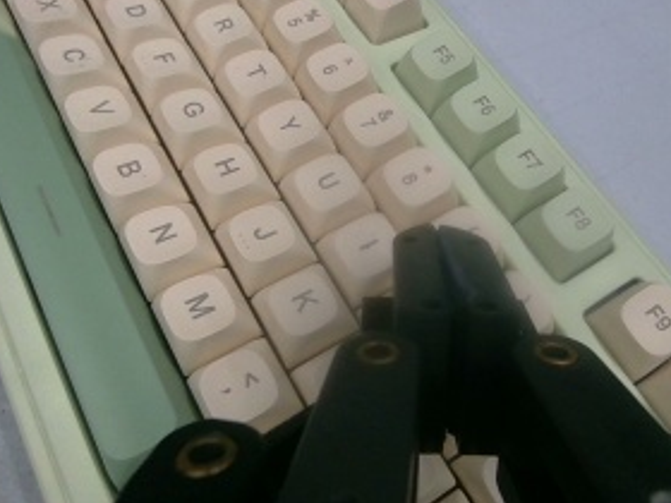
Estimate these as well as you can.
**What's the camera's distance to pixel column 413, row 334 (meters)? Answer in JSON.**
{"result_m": 0.079}

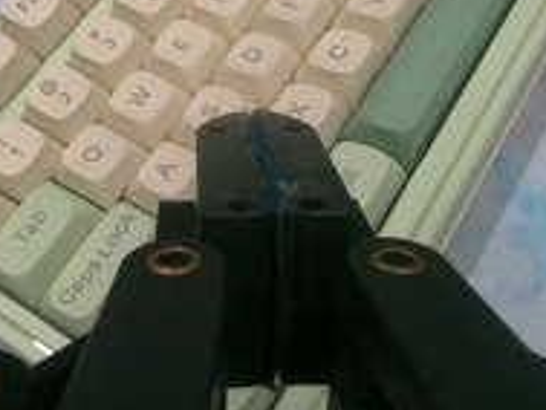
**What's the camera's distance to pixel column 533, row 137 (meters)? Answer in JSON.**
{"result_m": 0.170}

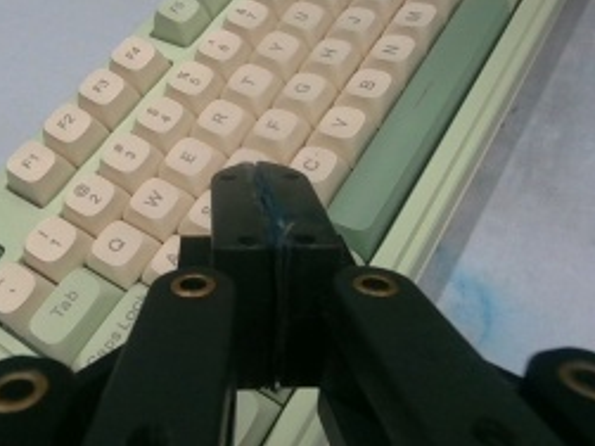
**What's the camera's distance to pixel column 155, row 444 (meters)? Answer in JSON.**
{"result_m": 0.049}

